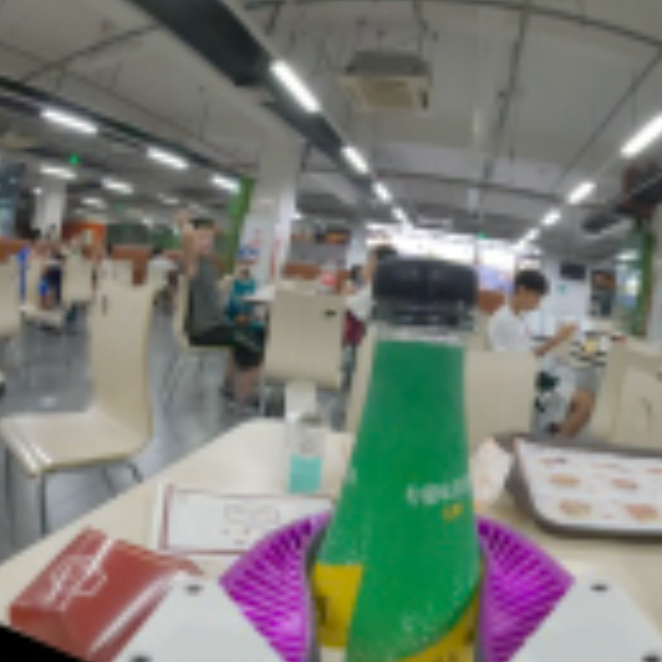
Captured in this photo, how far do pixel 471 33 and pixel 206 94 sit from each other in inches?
145.34

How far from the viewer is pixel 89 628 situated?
14.8cm

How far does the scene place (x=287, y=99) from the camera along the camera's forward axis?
4.494 meters

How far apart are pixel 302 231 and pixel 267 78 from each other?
13.700 ft

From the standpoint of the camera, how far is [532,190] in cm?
693.0

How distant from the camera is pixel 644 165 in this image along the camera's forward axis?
16.683ft

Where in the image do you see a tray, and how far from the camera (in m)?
[618, 486], 0.441 m

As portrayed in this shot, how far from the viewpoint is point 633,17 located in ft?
7.587

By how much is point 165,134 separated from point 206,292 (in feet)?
18.425

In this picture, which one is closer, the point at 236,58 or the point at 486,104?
the point at 236,58

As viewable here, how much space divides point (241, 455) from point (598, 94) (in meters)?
5.208

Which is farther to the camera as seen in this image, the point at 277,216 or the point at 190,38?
the point at 277,216

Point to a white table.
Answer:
(644, 598)

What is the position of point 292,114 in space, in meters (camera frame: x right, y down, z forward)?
(-0.543, -2.625, 4.967)

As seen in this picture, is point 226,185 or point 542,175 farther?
point 226,185

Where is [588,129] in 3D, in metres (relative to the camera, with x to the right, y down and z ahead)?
(3.182, -2.664, 4.592)

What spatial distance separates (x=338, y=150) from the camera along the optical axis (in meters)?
6.035

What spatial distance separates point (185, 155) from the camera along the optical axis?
701.5 centimetres

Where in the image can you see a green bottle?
(404, 496)

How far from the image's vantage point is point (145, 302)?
1.148m
